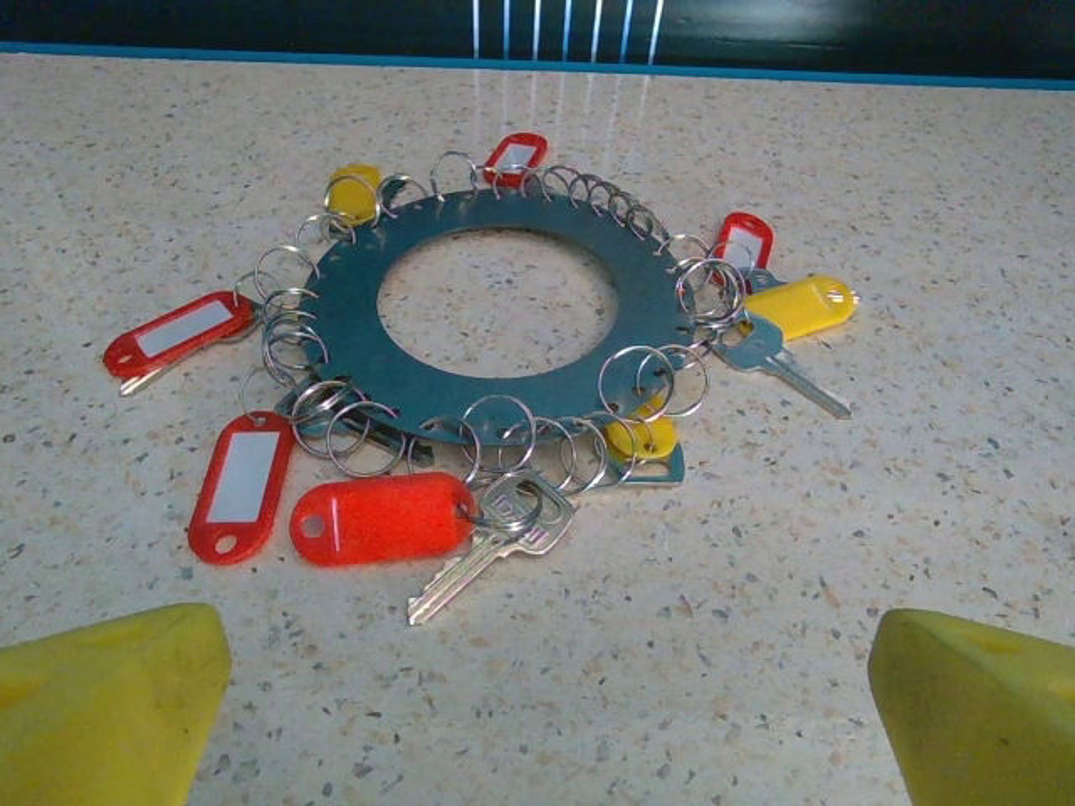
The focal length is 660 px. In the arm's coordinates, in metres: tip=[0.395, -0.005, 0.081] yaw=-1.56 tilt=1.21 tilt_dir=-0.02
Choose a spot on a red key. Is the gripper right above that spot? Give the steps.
Red key: at (378, 519)
Where the gripper would land: (523, 765)
Error right in the picture ≈ -0.041 m
Error up in the picture ≈ 0.055 m
Picture right, in the arm's axes = (cos(yaw), sin(yaw)) = (cos(-1.56), sin(-1.56)) = (0.011, -1.000)
Picture up, in the arm's axes = (-sin(yaw), cos(yaw)) = (1.000, 0.011)
Move = error right × picture right + error up × picture up = -0.041 × (0.011, -1.000) + 0.055 × (1.000, 0.011) = (0.055, 0.042) m
New position = tip + move = (0.395, -0.005) + (0.055, 0.042) = (0.450, 0.037) m
Length of the move = √(0.055² + 0.042²) = 0.069 m
Lined up (within 0.02 m)? 0.069 ≥ 0.02, so no
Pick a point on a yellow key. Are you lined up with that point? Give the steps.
Yellow key: at (808, 306)
Where the gripper would land: (523, 765)
Error right in the picture ≈ 0.101 m
Error up in the picture ≈ 0.154 m
Picture right, in the arm's axes = (cos(yaw), sin(yaw)) = (cos(-1.56), sin(-1.56)) = (0.011, -1.000)
Picture up, in the arm's axes = (-sin(yaw), cos(yaw)) = (1.000, 0.011)
Move = error right × picture right + error up × picture up = 0.101 × (0.011, -1.000) + 0.154 × (1.000, 0.011) = (0.155, -0.099) m
New position = tip + move = (0.395, -0.005) + (0.155, -0.099) = (0.550, -0.104) m
Length of the move = √(0.155² + (-0.099)²) = 0.184 m
Lined up (within 0.02 m)? 0.184 ≥ 0.02, so no
